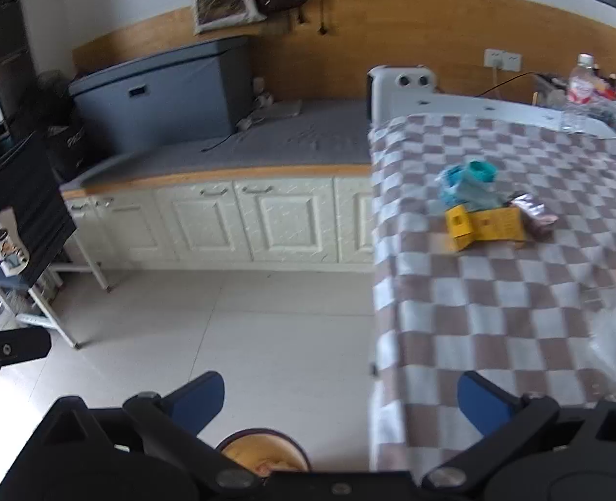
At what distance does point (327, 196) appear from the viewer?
120.2 centimetres

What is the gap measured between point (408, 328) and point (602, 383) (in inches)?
8.48

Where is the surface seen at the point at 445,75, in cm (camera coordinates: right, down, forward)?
(56.5, -76.8, 135.0)

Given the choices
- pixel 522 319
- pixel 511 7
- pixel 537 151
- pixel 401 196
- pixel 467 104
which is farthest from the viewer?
pixel 511 7

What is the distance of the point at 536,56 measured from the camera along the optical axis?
1179 millimetres

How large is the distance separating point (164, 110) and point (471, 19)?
127.8 cm

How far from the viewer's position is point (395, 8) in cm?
120.2

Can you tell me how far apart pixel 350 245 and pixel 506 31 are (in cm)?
114.8

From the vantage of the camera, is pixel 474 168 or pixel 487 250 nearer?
pixel 487 250

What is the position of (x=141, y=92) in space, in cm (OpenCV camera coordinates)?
(-65.6, -62.3, 120.8)

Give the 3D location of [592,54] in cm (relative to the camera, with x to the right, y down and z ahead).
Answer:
(123.6, -94.6, 107.6)

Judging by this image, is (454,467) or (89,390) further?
(89,390)

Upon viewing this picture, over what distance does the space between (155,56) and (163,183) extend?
0.490m

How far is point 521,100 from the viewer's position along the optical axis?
130.8 cm

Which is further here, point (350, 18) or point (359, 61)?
point (359, 61)

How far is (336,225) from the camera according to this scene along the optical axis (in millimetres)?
1276

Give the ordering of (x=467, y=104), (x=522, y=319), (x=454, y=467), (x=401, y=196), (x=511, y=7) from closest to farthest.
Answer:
1. (x=454, y=467)
2. (x=522, y=319)
3. (x=401, y=196)
4. (x=467, y=104)
5. (x=511, y=7)

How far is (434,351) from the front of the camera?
314 mm

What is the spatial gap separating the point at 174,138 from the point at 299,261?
71.4 centimetres

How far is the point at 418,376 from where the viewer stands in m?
0.295

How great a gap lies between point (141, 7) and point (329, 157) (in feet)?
4.069

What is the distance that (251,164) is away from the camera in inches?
44.69

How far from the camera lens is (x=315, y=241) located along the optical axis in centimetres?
134.5
